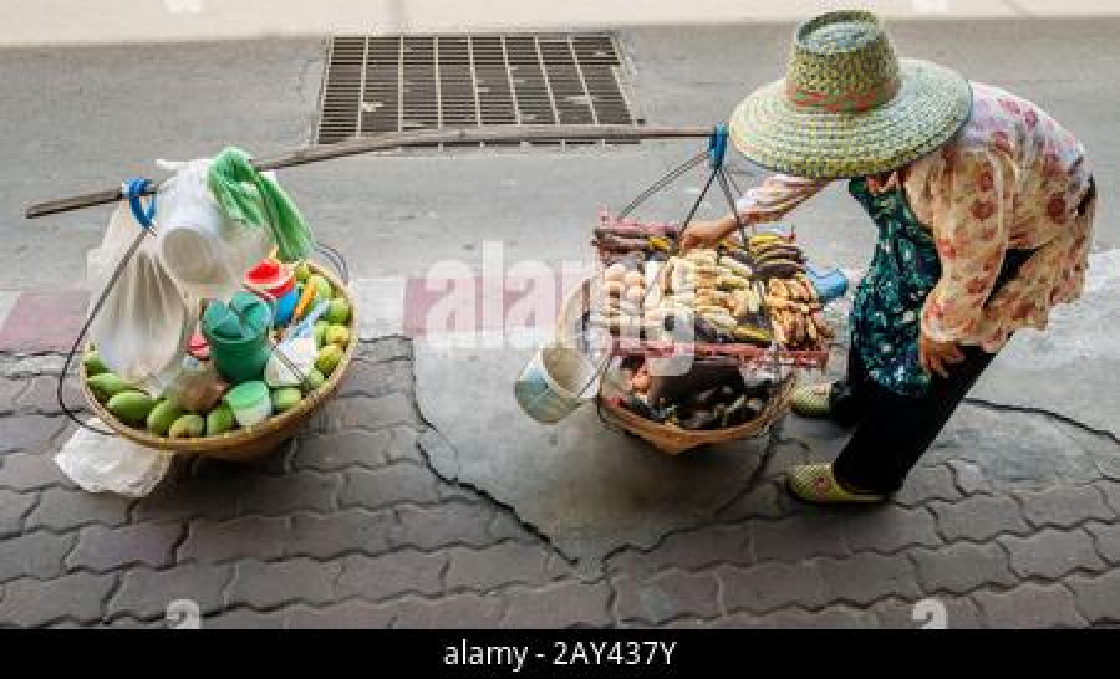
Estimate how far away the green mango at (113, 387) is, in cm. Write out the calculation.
Edge pixels: (86, 380), (134, 388)
Physical span ≈ 16.8 cm
Apparent span = √((134 - 86)² + (388 - 380)²) = 49 px
Focal length ≈ 940 px
Depth = focal length × physical span / apparent span = 940 × 16.8 / 49 = 322.3 cm
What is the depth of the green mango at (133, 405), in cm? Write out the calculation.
Edge pixels: (110, 397), (145, 420)
Physical span ≈ 14.2 cm
Apparent span = √((145 - 110)² + (420 - 397)²) = 42 px
Depth = focal length × physical span / apparent span = 940 × 14.2 / 42 = 317.8 cm
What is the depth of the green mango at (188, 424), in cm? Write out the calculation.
Edge pixels: (169, 426), (205, 426)
Physical span ≈ 11.7 cm
Apparent span = 205 - 169 = 36 px
Depth = focal length × physical span / apparent span = 940 × 11.7 / 36 = 305.5 cm
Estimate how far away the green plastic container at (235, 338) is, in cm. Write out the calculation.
Edge pixels: (236, 292), (235, 384)
Physical span ≈ 31.1 cm
Apparent span = √((236 - 235)² + (384 - 292)²) = 92 px
Depth = focal length × physical span / apparent span = 940 × 31.1 / 92 = 317.8 cm
